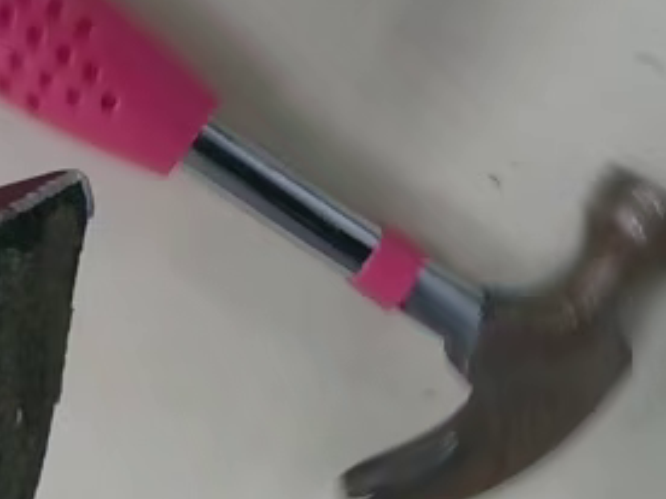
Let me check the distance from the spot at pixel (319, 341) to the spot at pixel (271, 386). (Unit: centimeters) About 1.1 centimeters.
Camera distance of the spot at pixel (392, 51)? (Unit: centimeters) About 14.7 centimeters.
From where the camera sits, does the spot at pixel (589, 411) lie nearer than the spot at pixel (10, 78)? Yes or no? No.
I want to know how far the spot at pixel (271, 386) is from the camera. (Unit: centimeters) About 15.7 centimeters.
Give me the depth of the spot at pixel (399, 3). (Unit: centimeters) About 14.5 centimeters.
